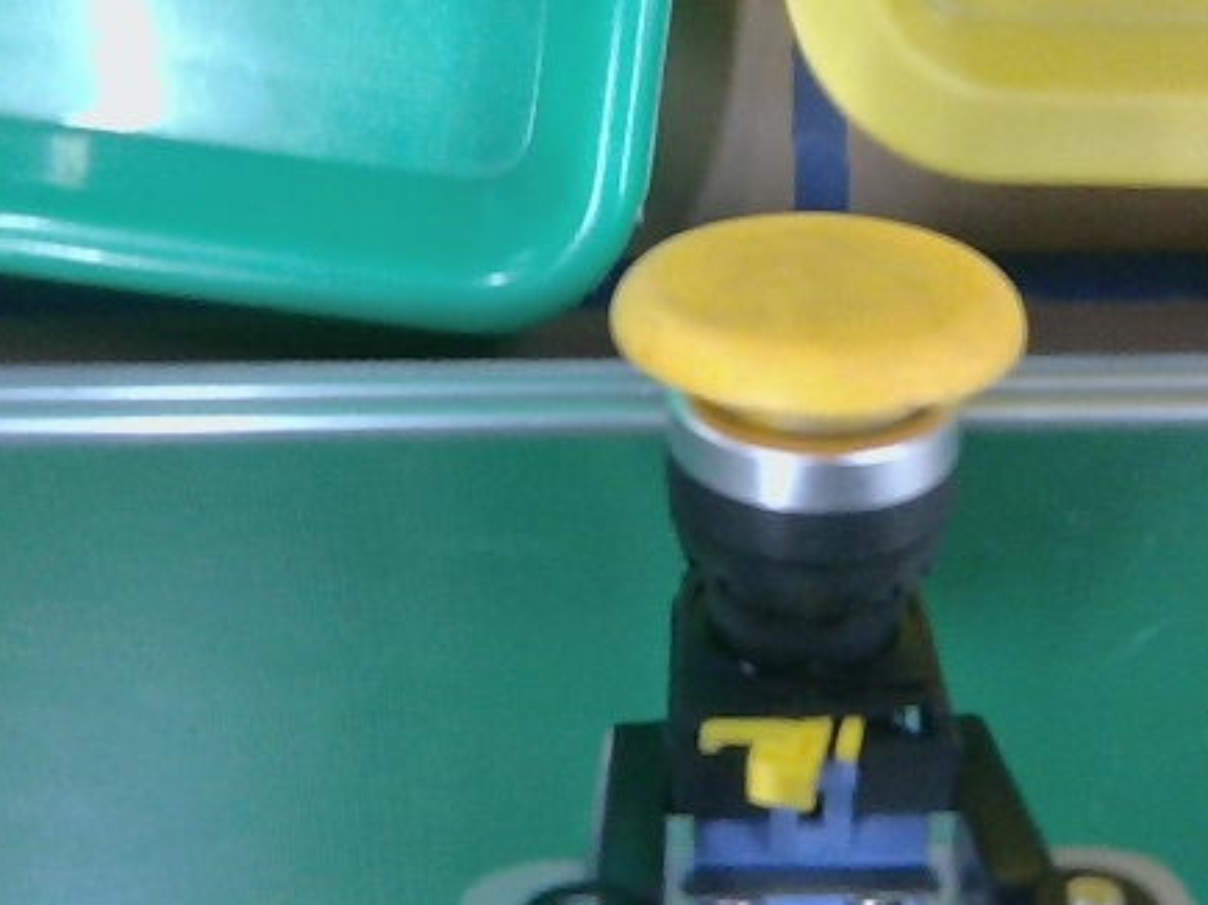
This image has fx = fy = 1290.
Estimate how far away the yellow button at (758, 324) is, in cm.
12.9
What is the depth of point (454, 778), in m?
0.191
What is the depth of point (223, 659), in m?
0.185
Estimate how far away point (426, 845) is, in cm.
19.4
